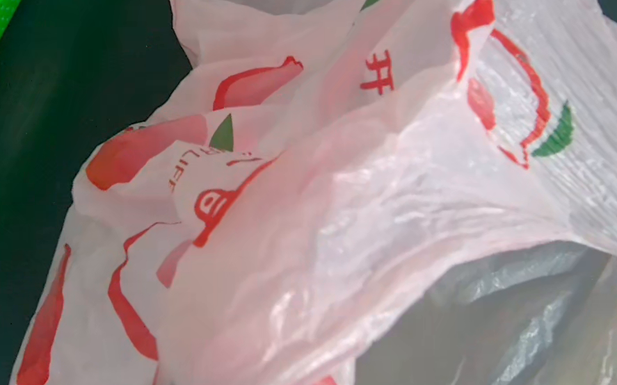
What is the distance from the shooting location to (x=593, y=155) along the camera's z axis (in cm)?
16.8

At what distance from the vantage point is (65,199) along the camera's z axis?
0.297 metres

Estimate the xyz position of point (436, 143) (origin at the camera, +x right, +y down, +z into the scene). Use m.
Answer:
(0.025, -0.010, 0.103)

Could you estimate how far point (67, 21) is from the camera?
12.00 inches

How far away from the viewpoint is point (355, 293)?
0.297 ft

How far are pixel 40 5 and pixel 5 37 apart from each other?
0.112 ft

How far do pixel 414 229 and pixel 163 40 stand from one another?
28.0 centimetres

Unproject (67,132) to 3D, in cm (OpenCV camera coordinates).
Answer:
(-16.9, -4.0, 30.0)

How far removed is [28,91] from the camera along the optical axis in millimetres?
294

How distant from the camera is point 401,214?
0.099 metres

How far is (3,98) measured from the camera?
290mm

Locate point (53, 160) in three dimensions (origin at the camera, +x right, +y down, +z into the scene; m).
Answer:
(-0.178, -0.021, 0.296)

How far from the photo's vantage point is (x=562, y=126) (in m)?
0.161

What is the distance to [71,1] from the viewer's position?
1.006 ft
